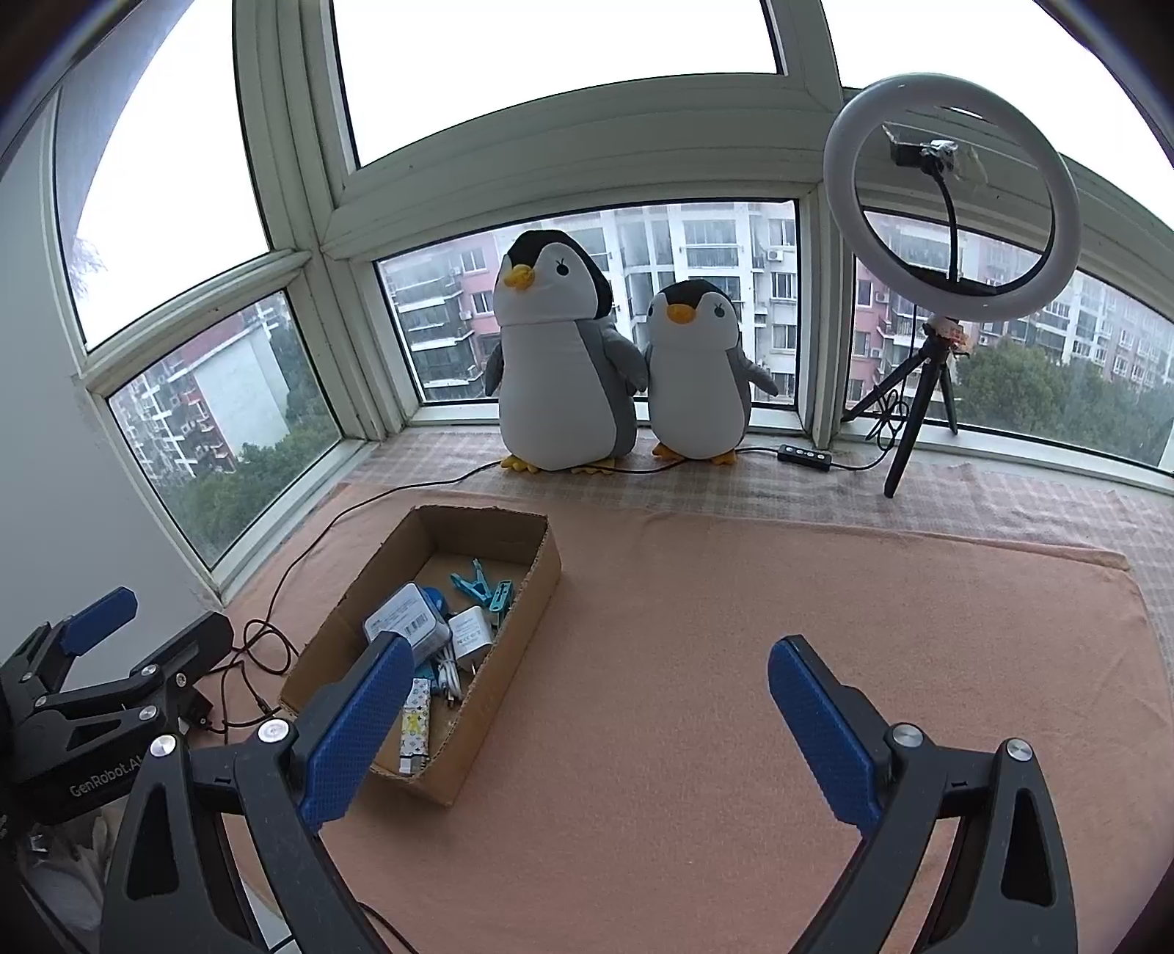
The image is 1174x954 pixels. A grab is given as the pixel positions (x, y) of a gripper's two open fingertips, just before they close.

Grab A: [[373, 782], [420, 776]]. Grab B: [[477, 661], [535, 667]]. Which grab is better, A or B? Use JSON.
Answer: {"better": "B", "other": "off_balance"}

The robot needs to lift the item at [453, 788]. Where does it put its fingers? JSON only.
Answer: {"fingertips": [[477, 664], [525, 684]]}

